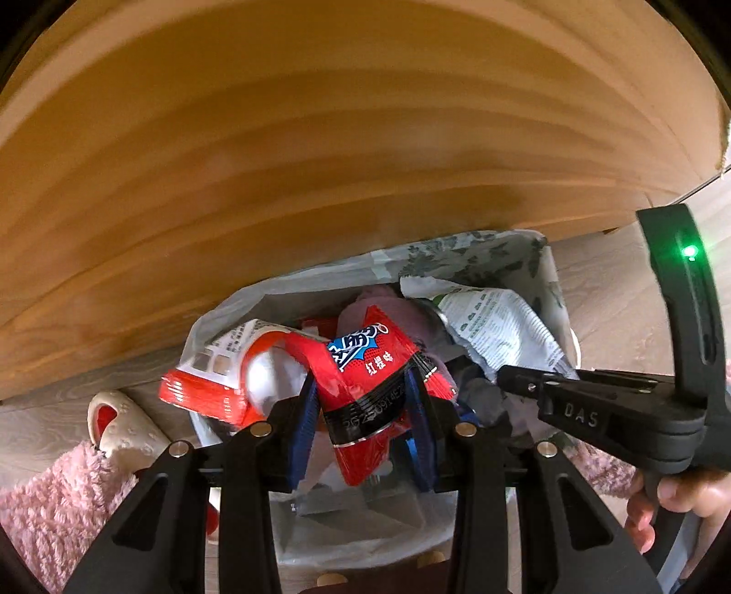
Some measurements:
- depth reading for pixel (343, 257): 16.4cm
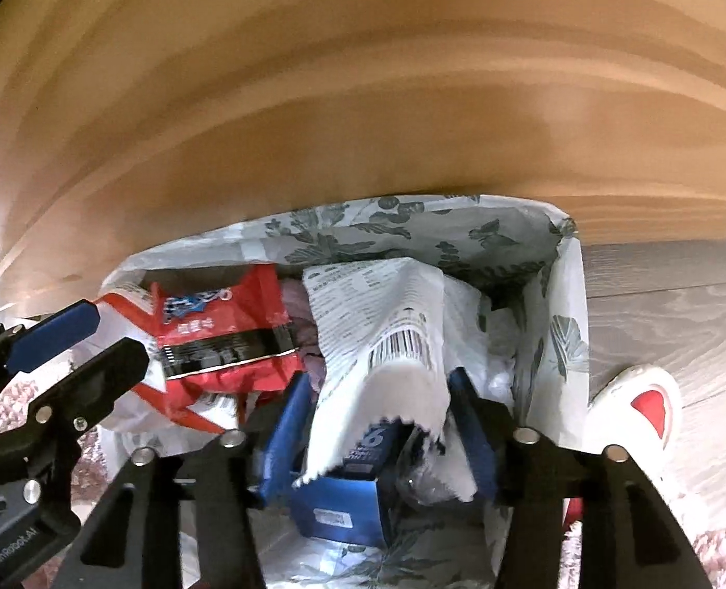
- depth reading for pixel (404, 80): 8.3cm
